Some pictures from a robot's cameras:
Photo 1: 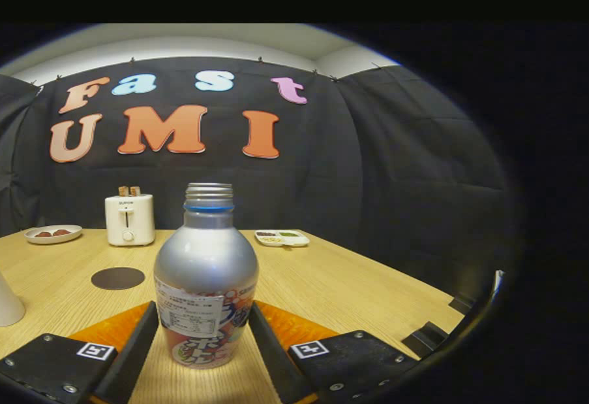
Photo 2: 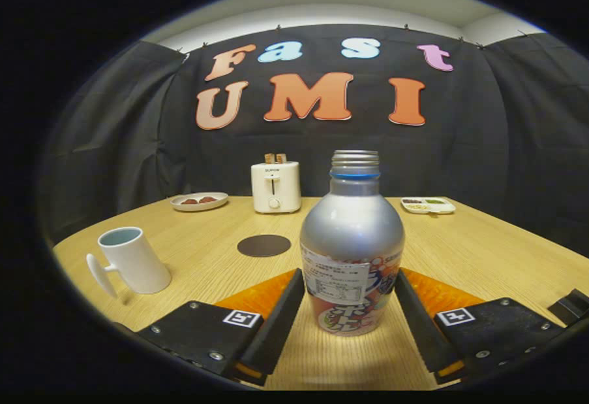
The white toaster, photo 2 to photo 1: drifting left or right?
left
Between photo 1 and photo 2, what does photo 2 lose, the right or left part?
right
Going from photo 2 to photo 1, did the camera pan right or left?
right
